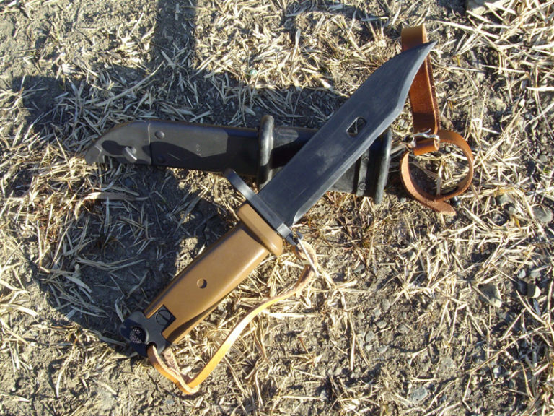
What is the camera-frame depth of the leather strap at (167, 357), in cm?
35.8
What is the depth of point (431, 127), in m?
0.37
